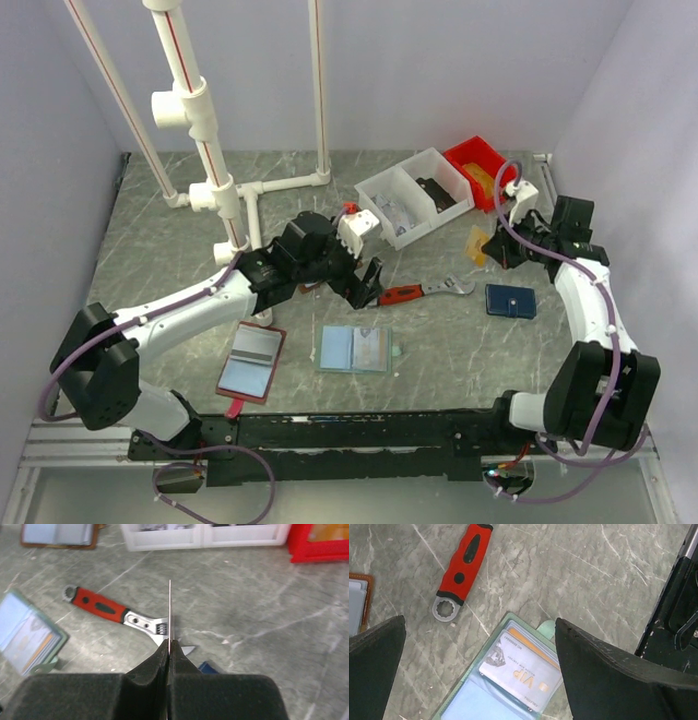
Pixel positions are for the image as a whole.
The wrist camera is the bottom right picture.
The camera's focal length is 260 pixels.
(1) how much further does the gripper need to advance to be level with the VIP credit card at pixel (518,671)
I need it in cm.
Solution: 3.8 cm more.
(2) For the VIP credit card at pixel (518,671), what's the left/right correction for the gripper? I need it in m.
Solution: 0.039 m to the right, more or less.
